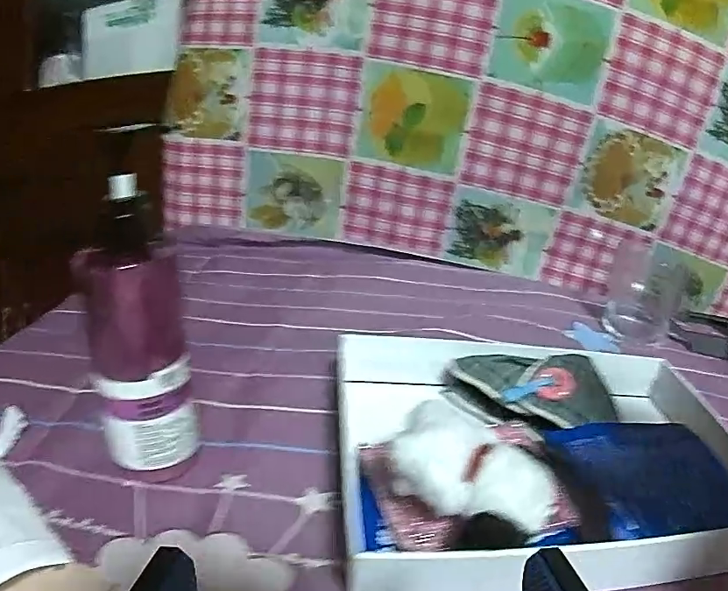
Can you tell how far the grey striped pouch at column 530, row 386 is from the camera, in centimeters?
About 32.4 centimeters.
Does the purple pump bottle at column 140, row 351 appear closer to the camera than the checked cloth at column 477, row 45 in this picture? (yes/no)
yes
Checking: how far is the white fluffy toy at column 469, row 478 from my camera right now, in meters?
0.222 meters or so.
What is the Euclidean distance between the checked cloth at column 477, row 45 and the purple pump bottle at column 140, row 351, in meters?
About 0.460 meters, straight-line.
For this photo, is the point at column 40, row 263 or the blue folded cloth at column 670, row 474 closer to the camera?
the blue folded cloth at column 670, row 474
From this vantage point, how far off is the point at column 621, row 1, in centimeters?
Roughly 45.3 centimeters from the viewpoint.
